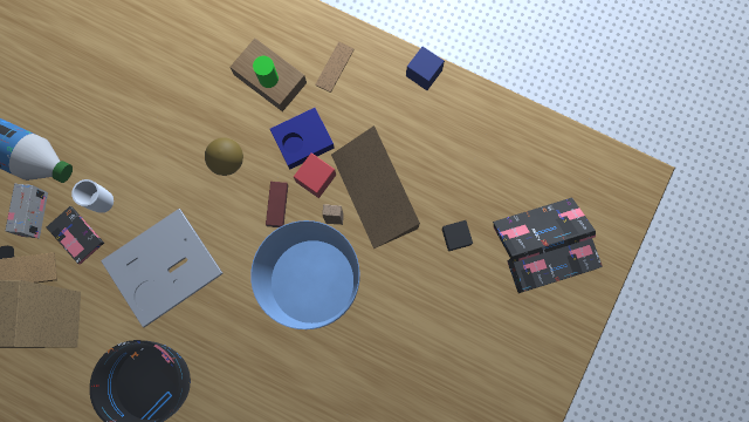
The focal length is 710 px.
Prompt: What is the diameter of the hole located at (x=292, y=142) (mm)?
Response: roughly 32 millimeters

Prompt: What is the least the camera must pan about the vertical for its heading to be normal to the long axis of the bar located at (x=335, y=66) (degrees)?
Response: roughly 63 degrees

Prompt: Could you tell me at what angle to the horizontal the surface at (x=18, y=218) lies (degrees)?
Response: roughly 0 degrees

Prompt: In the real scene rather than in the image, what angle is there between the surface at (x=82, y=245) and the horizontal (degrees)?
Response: roughly 0 degrees

